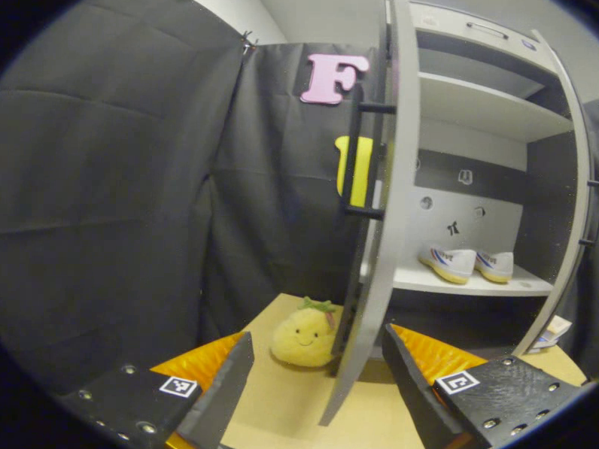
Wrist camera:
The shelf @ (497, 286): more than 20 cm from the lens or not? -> Yes.
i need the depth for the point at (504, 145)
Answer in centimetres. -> ~52.8 cm.
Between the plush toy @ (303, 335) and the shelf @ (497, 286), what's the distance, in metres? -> ~0.540 m.
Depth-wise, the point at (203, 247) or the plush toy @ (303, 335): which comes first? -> The plush toy @ (303, 335).
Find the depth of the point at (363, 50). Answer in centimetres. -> ~86.3 cm.
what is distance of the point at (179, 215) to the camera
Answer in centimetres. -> ~88.9 cm.
